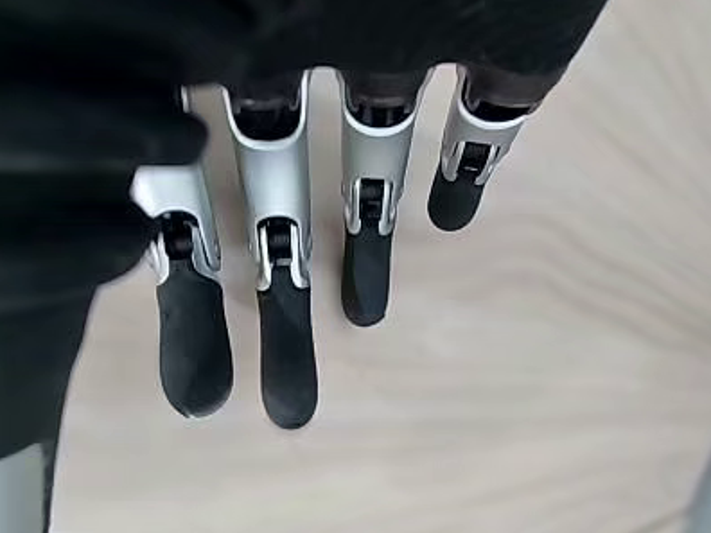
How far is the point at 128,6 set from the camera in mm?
48

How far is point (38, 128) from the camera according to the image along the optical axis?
4.4cm

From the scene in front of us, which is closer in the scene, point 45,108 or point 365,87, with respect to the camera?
point 45,108

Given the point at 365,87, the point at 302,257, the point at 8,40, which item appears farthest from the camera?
the point at 302,257

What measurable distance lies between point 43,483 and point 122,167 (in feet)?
0.125

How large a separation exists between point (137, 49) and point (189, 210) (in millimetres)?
103

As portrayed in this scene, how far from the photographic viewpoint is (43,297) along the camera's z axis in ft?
0.157

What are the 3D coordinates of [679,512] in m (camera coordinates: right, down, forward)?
(0.333, 0.258, 0.623)

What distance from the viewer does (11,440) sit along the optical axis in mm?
50

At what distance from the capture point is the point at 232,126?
13.3 cm

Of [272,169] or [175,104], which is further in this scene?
[272,169]

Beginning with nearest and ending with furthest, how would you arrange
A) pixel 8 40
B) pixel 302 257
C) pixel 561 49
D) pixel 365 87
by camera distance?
pixel 8 40, pixel 561 49, pixel 365 87, pixel 302 257

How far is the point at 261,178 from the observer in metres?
0.145

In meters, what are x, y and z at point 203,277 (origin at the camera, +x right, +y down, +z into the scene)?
(-0.040, 0.002, 0.149)

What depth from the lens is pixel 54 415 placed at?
0.058 m

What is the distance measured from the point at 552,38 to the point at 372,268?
4.59 inches

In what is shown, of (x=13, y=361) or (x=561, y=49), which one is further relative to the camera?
(x=561, y=49)

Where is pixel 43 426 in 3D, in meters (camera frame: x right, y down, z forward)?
(-0.033, 0.017, 0.055)

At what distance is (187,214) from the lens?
0.497ft

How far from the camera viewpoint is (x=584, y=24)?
10.1 cm

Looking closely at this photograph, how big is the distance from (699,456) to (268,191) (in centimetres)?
61.7

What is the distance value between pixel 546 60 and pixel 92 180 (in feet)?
0.257
